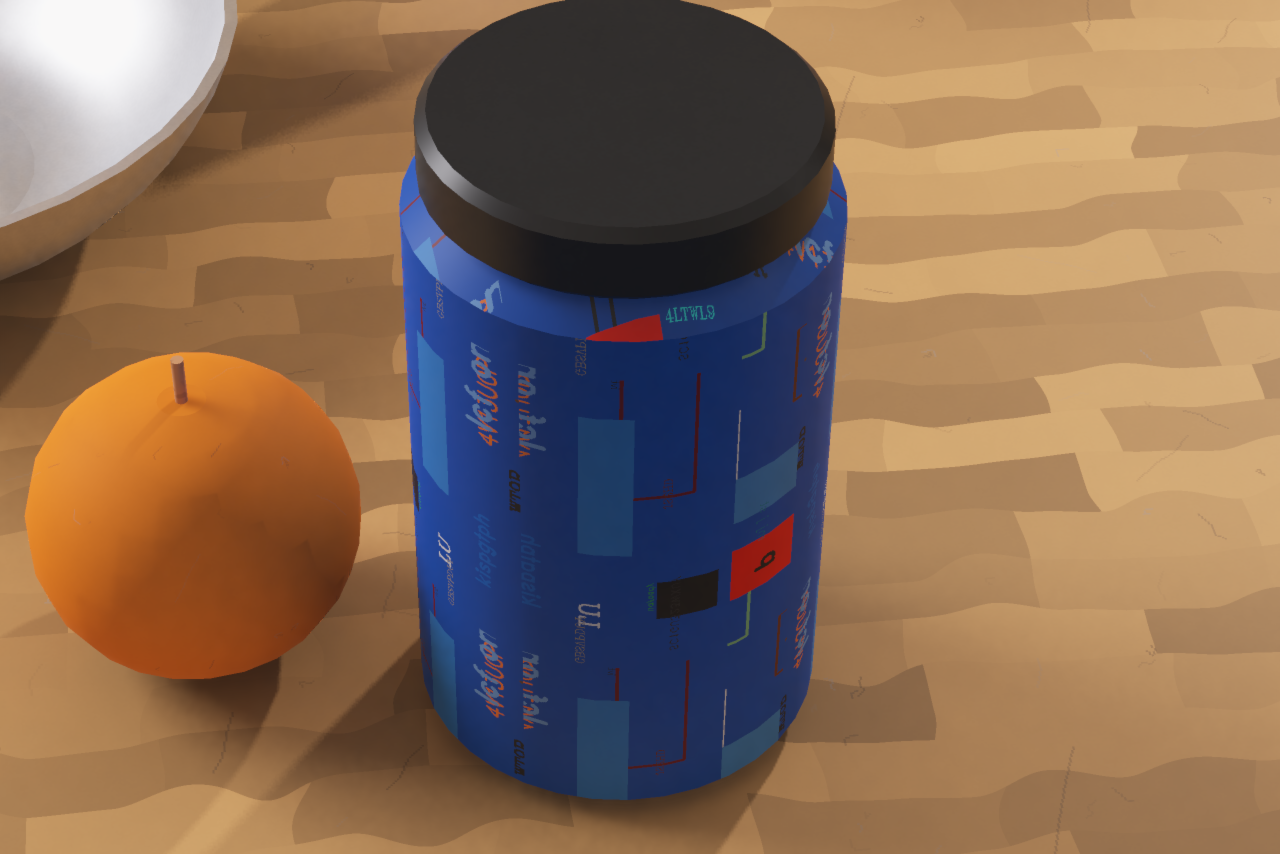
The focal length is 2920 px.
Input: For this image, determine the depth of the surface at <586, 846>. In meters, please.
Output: 0.561 meters
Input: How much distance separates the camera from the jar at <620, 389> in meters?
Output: 0.493 meters
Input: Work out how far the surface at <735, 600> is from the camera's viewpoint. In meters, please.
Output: 0.535 meters
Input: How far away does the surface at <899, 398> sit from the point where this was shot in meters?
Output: 0.661 meters
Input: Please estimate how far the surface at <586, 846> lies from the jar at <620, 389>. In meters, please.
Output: 0.110 meters
